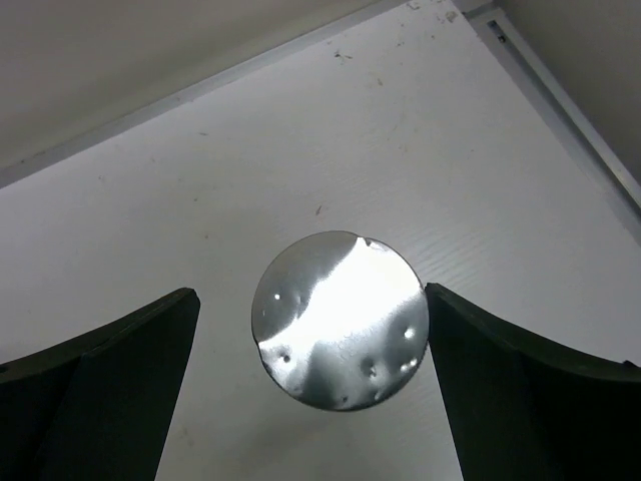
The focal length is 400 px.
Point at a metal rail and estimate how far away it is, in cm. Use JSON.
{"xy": [561, 90], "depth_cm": 32.3}
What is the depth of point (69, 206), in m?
0.311
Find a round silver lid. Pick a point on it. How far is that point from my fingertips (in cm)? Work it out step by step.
Where the fingertips would meet: at (308, 295), depth ≈ 14.9 cm
Round silver lid: at (342, 322), depth ≈ 12.4 cm
Forward = object depth − fingertip depth = 12.4 − 14.9 = -2.5 cm
Right of the fingertips ≈ 1.1 cm
Down from the fingertips ≈ 0.5 cm
Total distance = √(forward² + right² + down²) = √((-2.5)² + 1.1² + 0.5²) = 2.8 cm
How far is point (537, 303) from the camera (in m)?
0.266
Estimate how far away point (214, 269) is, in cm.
28.8
